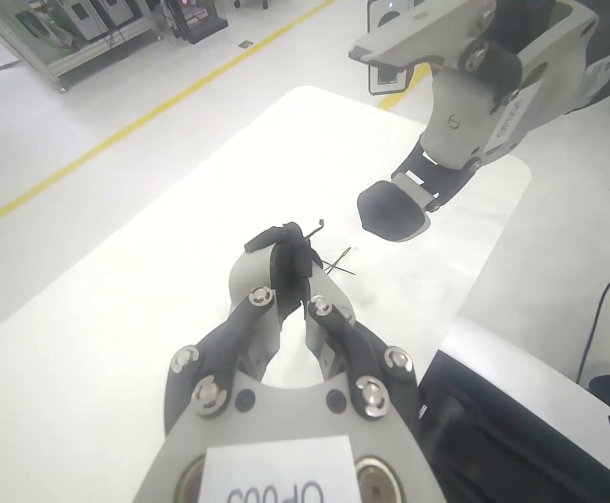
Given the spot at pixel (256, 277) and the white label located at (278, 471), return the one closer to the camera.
The white label located at (278, 471)
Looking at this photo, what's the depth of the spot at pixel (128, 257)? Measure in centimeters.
41.4 centimeters
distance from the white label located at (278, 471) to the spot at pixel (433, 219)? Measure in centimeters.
43.9 centimeters
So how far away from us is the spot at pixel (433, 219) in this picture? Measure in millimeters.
386 millimeters
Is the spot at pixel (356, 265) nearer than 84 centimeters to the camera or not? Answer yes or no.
Yes
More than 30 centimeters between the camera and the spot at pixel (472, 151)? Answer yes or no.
No
